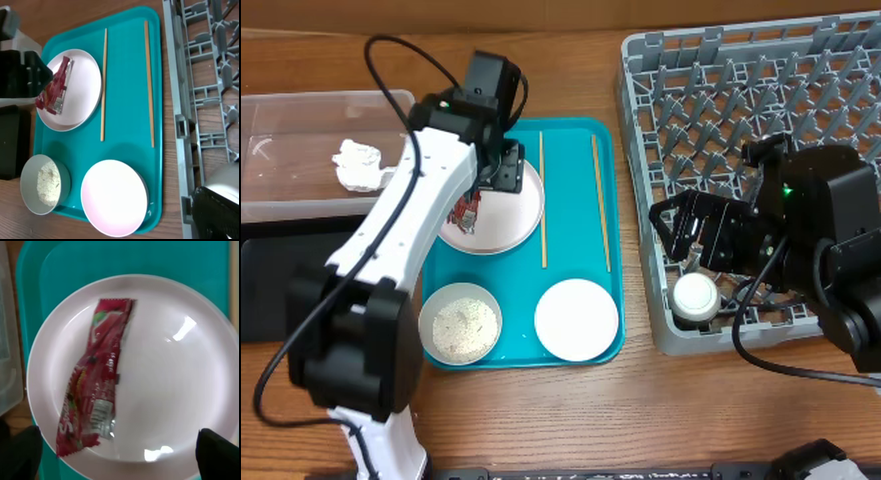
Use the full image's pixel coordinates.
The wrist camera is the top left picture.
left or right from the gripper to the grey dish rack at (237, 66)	Right.
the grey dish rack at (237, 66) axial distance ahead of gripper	24.4cm.
